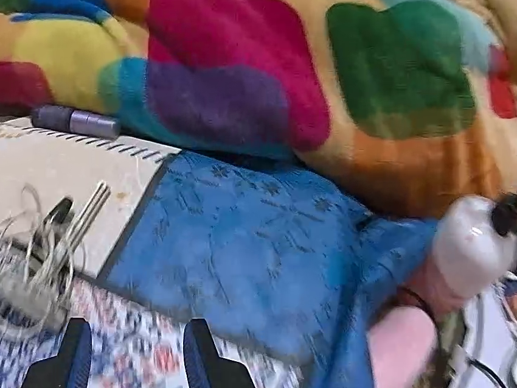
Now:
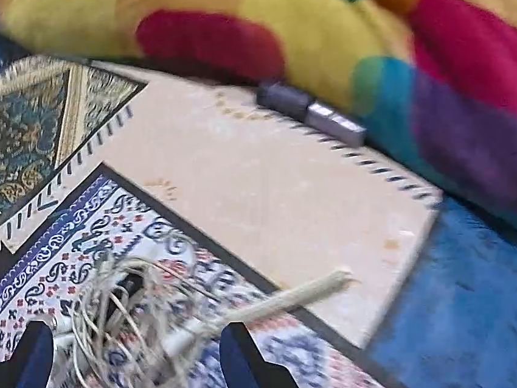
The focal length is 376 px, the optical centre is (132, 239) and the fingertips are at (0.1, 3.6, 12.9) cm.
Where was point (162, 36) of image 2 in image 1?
out of view
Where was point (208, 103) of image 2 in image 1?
out of view
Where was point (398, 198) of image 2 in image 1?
[130, 161]
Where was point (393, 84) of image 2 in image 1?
[130, 78]
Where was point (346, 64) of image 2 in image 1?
[93, 74]
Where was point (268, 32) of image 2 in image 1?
[35, 67]
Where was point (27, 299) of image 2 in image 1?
out of view
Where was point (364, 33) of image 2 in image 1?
[107, 45]
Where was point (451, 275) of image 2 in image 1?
[179, 205]
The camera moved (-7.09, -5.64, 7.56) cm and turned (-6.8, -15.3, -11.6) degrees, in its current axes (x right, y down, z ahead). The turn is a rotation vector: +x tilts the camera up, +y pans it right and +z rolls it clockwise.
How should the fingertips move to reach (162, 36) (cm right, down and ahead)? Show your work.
Match in image 1: out of view, so can't triangulate
Depth by eye ≈ 29.0 cm
Right of the camera ≈ 2.5 cm
Down from the camera ≈ -17.5 cm
Offset = (right, down, depth) − fingertips = (2.5, -17.5, 29.0) − (0.1, 3.6, 12.9) = (2.4, -21.1, 16.1) cm
Between the fingers? no
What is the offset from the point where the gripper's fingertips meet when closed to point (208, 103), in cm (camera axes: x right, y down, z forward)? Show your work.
Match in image 1: out of view, so can't triangulate
Depth by eye ≈ 24.6 cm
Right of the camera ≈ 5.3 cm
Down from the camera ≈ -9.4 cm
Offset = (right, down, depth) − fingertips = (5.3, -9.4, 24.6) − (0.1, 3.6, 12.9) = (5.2, -13.0, 11.7) cm
Between the fingers? no
